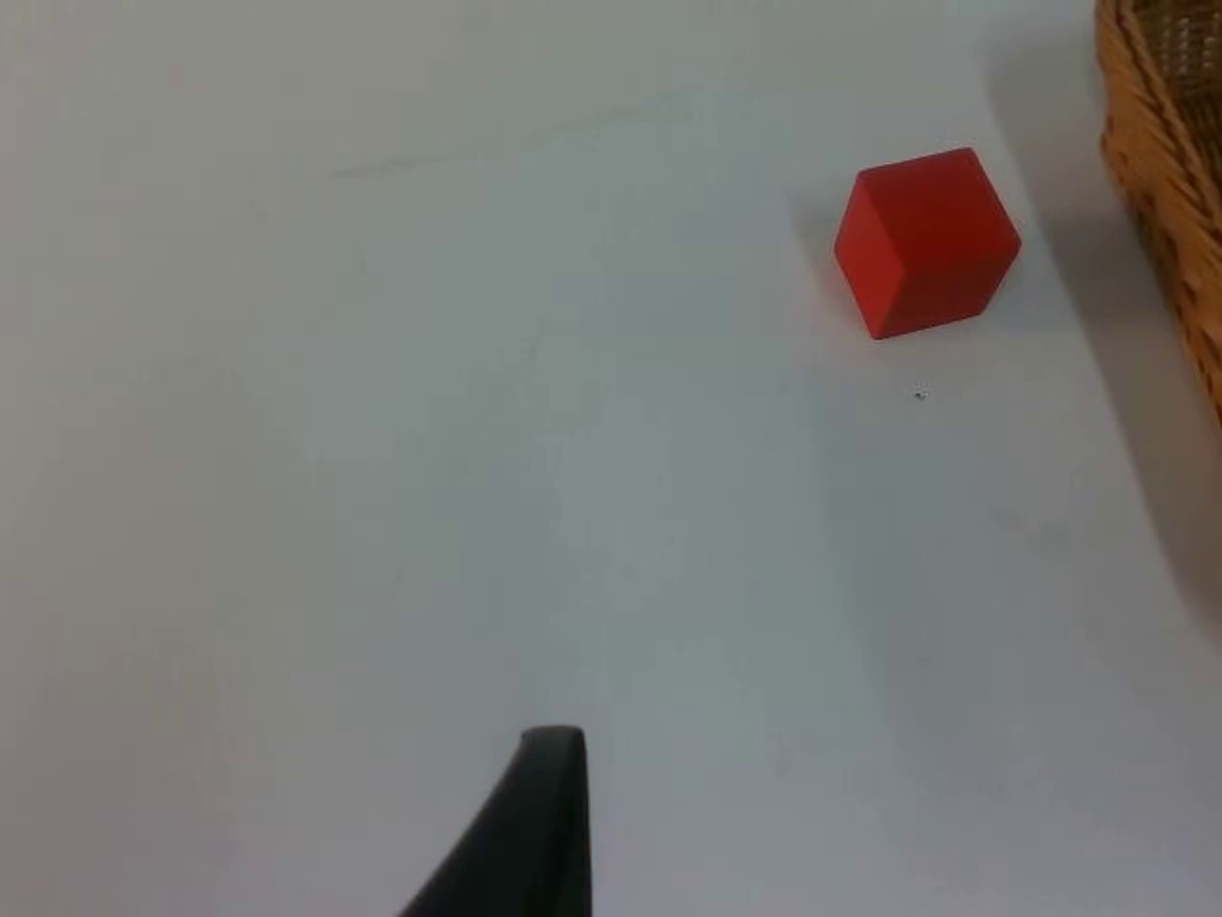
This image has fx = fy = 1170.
Operator: To push the basket @ [1159, 46] off the farther of the photo's left and right edges, which side of it do I poke, left or right?
Robot: right
Operator: If the photo were rotated 180 degrees, which side would the red cube @ [927, 243] end up on, right or left?
Robot: left
